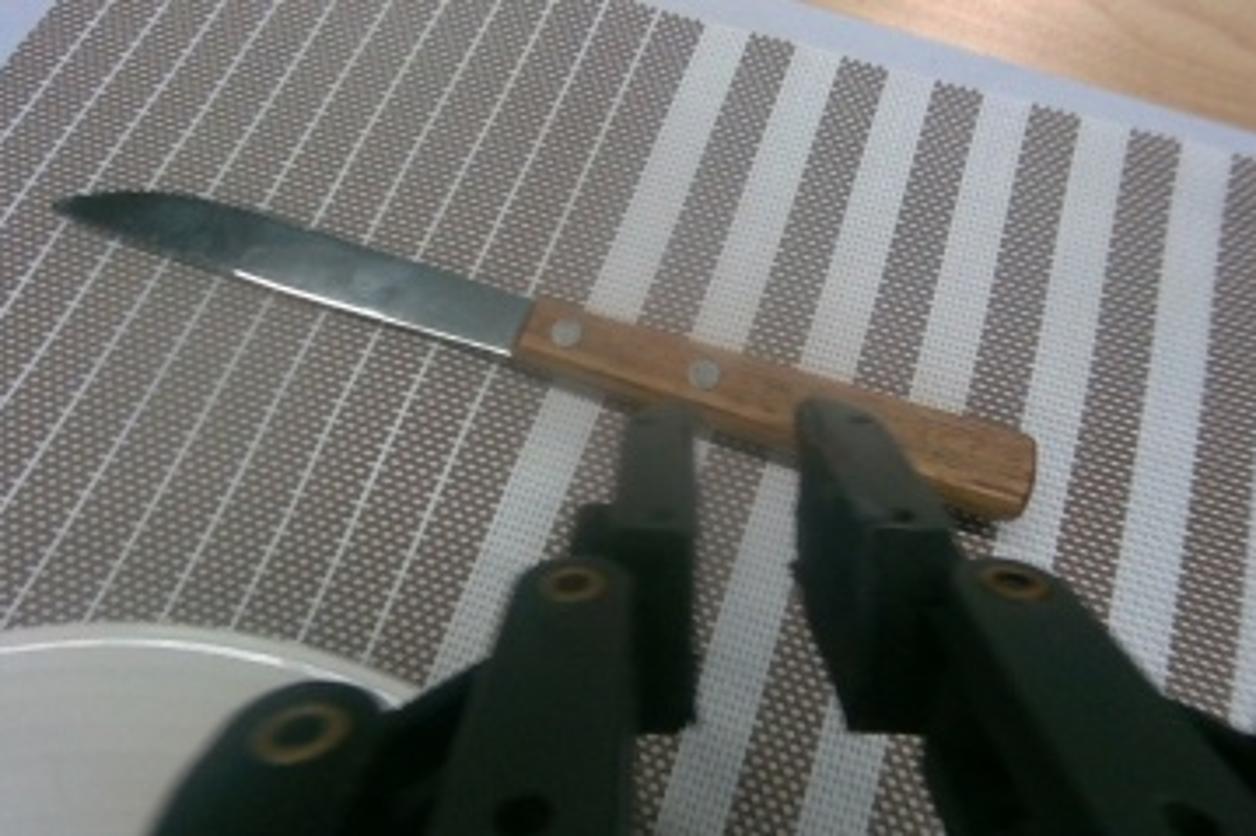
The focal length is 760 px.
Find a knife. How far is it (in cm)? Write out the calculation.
Pixel: (648, 365)
Endpoints: (57, 204), (1030, 481)
Span in pixels = sqrt((1030 - 57)^2 + (481 - 204)^2) = 1012 px
Real span: about 20.6 cm
Depth = focal length * real span / span in pixels = 760 * 20.6 / 1012 = 15.5 cm
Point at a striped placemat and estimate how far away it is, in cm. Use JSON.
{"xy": [232, 463], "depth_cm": 14.5}
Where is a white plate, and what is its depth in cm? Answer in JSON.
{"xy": [82, 708], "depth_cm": 10.0}
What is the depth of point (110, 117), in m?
0.17
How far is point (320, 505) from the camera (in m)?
0.14
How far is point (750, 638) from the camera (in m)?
0.14
